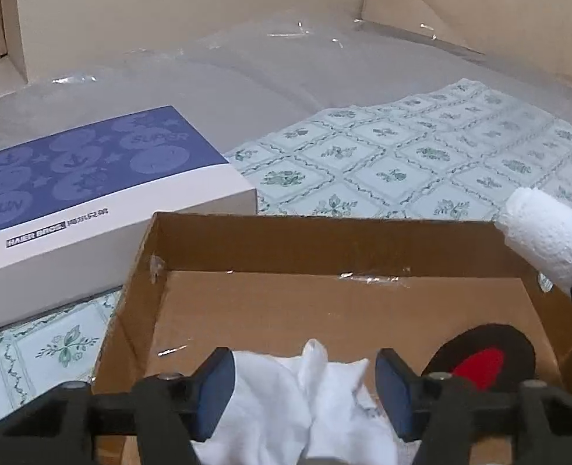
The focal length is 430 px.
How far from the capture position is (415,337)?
0.316 metres

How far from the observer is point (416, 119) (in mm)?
680

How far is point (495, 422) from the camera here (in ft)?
0.268

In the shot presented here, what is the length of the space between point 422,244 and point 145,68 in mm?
791

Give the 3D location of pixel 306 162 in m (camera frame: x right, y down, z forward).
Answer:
(0.025, -0.087, 0.536)

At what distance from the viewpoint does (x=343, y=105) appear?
0.712 m

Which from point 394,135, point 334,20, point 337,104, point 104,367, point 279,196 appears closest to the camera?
point 104,367

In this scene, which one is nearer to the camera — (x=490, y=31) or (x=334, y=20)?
(x=490, y=31)

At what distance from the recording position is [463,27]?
1226 mm

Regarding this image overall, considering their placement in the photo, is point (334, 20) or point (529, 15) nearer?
point (529, 15)

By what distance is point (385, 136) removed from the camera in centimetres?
59.6

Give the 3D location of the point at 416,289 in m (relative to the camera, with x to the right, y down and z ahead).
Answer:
(0.111, 0.048, 0.356)

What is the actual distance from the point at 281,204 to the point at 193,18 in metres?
0.921

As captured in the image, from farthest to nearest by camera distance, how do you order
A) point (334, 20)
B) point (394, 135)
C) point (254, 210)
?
point (334, 20)
point (394, 135)
point (254, 210)

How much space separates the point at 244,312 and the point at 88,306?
136mm

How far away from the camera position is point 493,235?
0.337 meters

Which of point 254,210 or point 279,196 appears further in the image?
point 279,196

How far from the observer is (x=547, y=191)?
0.512 meters

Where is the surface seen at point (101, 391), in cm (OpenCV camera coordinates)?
(-10.4, 8.7, 21.5)

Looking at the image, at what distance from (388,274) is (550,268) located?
0.174 meters

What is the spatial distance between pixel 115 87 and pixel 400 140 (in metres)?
0.561

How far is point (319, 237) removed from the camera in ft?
1.125

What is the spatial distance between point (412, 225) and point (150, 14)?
3.379 ft
